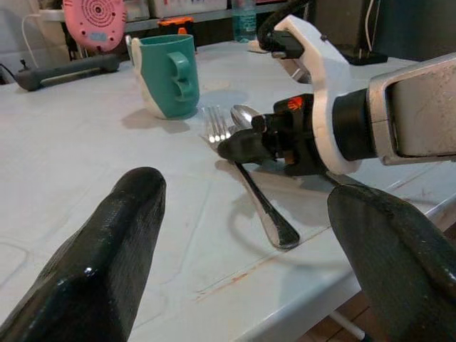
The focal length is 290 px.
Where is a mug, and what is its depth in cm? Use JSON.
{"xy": [164, 60], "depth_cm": 33.0}
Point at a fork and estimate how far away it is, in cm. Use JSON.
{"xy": [282, 235], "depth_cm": 19.8}
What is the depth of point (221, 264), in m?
0.18
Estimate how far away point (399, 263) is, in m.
0.07
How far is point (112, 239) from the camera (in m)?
0.06
